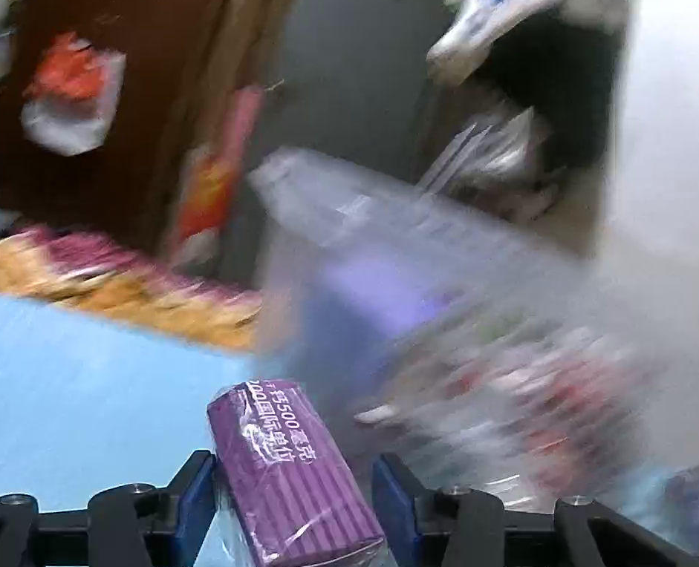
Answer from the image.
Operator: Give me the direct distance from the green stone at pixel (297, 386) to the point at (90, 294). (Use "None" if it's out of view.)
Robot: None
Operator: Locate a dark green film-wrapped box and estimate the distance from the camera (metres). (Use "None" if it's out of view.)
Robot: None
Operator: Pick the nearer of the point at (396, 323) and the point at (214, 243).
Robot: the point at (396, 323)
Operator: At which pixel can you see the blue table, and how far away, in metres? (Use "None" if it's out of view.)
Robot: (12, 392), 0.22 metres
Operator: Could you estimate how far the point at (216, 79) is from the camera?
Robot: ~2.38 metres
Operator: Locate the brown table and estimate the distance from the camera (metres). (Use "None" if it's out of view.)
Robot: None
